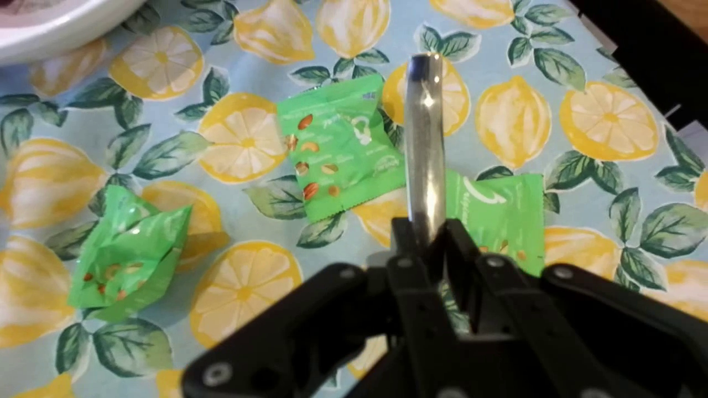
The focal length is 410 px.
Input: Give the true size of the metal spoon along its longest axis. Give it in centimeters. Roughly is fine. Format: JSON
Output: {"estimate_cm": 8}
